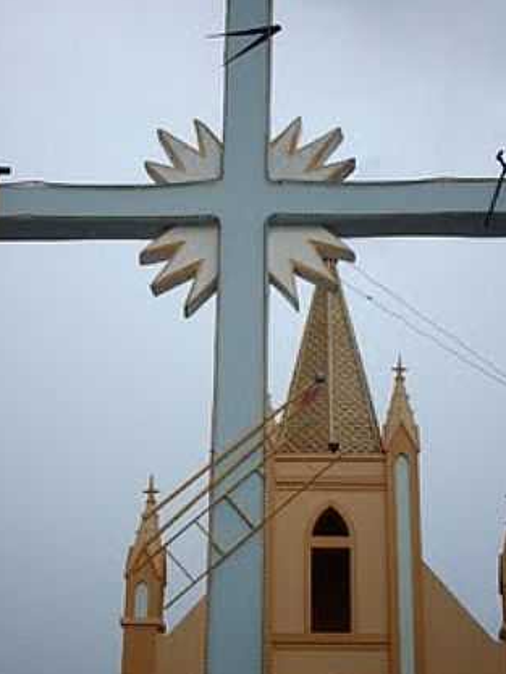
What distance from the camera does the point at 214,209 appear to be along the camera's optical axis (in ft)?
21.4

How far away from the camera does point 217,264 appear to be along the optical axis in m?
6.47

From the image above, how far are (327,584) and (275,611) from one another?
910 mm

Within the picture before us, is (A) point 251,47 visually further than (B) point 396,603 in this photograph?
No

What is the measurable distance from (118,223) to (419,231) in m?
1.39

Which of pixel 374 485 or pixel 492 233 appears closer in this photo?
pixel 492 233

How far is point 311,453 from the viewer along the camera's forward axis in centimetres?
1765

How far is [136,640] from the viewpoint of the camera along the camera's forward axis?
16.7m

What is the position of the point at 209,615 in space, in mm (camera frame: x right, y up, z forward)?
(-178, -1136, 5836)

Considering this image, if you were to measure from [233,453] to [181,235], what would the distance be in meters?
1.13

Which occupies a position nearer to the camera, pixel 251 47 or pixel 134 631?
pixel 251 47

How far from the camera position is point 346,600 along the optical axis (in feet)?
56.6

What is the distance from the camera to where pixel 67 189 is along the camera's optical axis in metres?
6.68

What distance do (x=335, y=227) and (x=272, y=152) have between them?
1.57 ft

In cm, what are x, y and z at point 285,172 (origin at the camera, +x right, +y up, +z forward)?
(15, 76, 662)

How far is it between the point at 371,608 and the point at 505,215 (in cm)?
1113

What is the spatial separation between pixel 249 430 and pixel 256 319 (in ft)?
1.70

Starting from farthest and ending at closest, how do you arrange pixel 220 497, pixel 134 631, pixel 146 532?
pixel 134 631, pixel 146 532, pixel 220 497

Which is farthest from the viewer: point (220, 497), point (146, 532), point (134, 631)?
point (134, 631)

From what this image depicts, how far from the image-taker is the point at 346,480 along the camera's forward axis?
57.5 feet

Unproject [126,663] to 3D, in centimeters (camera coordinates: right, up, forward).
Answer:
(-146, -378, 1654)

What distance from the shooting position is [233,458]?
19.7 ft

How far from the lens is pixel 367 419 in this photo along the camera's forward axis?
18.4 m
